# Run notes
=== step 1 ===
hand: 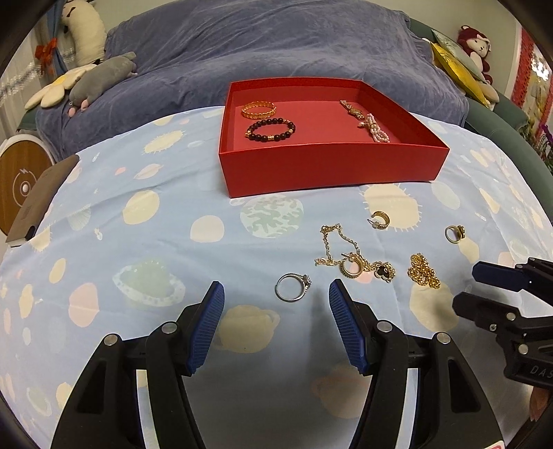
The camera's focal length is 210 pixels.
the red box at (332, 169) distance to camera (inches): 7.1
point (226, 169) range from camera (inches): 6.5
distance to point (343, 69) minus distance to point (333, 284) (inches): 19.8
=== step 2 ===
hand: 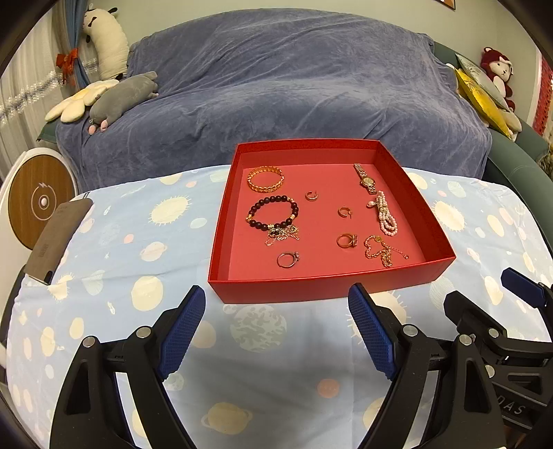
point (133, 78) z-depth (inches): 28.4
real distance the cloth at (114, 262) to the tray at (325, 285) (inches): 10.8
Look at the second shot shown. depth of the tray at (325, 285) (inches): 6.9
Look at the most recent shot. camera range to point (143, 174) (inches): 30.2
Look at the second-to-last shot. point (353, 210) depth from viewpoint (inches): 7.2
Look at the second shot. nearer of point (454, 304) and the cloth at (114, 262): point (454, 304)
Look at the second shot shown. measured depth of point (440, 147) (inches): 26.1
